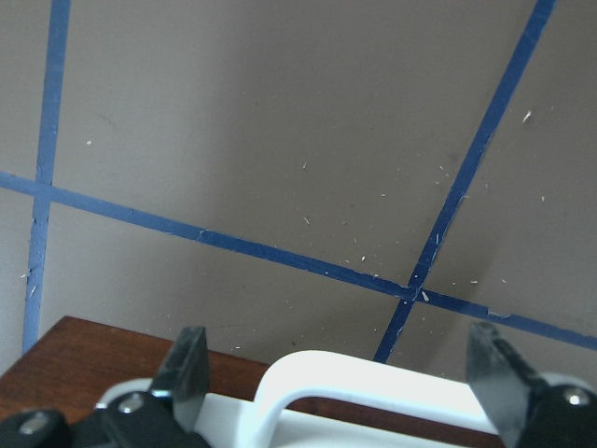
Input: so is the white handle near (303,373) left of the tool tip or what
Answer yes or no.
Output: yes
